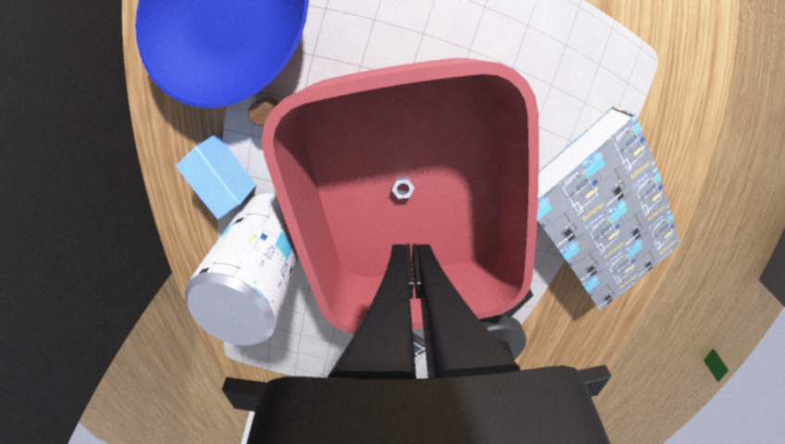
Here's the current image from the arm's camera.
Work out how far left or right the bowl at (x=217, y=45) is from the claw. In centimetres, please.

Left: 14.7 centimetres

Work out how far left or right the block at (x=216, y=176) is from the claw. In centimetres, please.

Left: 14.4 centimetres

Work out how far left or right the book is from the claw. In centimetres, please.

Right: 18.6 centimetres

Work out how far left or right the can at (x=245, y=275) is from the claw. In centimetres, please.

Left: 9.8 centimetres

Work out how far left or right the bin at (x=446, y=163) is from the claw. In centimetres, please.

Right: 3.7 centimetres

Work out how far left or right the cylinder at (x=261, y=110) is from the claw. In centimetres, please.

Left: 10.5 centimetres

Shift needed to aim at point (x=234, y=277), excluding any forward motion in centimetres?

Left: 10.3 centimetres, down: 2.5 centimetres

